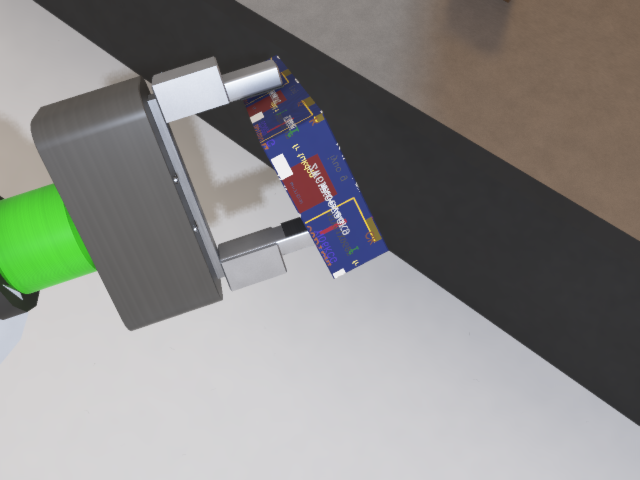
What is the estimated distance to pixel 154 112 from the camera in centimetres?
38.7

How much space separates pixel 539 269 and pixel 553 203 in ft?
0.26

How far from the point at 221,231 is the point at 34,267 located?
0.37 meters

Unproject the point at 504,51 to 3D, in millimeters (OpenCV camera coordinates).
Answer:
(536, -547, 1917)

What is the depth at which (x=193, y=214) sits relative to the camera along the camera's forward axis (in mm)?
419

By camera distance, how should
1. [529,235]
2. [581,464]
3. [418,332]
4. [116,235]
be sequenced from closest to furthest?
[116,235] < [529,235] < [581,464] < [418,332]

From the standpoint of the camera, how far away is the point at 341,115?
0.61 meters

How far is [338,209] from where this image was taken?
35.5 centimetres

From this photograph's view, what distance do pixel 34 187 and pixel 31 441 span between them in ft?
1.01

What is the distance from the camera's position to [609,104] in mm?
1804

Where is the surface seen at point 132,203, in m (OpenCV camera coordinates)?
(-0.109, -0.021, 0.385)

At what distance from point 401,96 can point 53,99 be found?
115.4 centimetres

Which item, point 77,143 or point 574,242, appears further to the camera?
point 574,242

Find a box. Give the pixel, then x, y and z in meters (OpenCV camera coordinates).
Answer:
(315, 174), at (-0.002, -0.034, 0.343)

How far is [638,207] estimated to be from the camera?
5.359 feet

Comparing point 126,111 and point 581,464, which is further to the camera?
point 581,464

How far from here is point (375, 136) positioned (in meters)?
0.59

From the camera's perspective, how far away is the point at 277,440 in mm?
634
